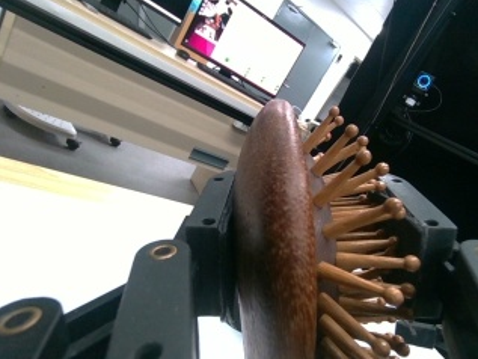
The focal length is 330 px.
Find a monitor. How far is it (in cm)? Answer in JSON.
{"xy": [231, 36], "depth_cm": 171.5}
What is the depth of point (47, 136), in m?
1.751
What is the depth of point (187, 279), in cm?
6.3
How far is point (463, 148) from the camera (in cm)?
126.8
